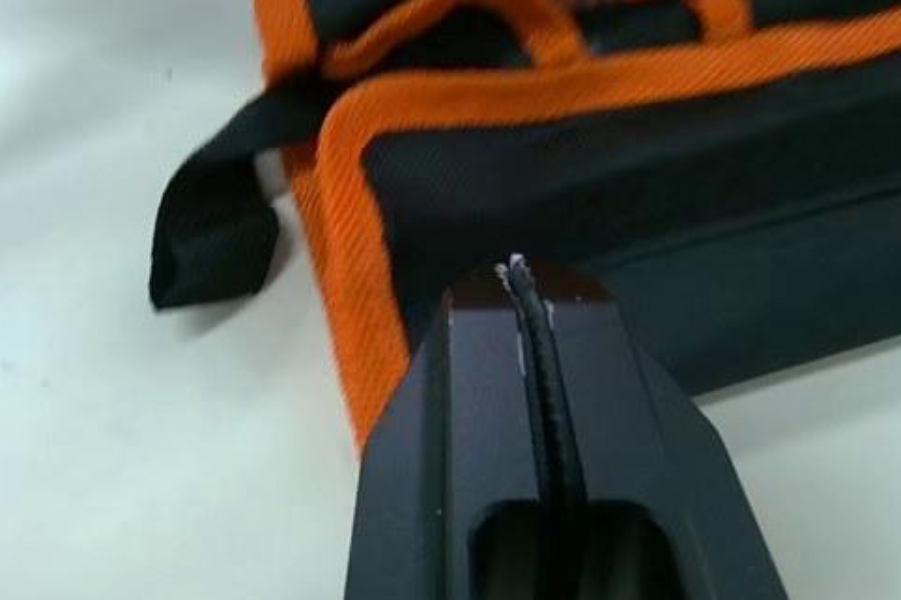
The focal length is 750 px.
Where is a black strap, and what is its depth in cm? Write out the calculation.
Location: (214, 223)
Edges: (187, 305), (273, 88)
Span in pixels = sqrt((273 - 187)**2 + (305 - 88)**2) = 233 px
Actual span ~ 4.4 cm
Distance = focal length * actual span / span in pixels = 750 * 4.4 / 233 = 14.2 cm
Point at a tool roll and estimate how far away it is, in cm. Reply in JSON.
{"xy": [692, 45], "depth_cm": 14.9}
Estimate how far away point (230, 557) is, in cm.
11.6
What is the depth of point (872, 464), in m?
0.119
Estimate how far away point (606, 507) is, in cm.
5.8
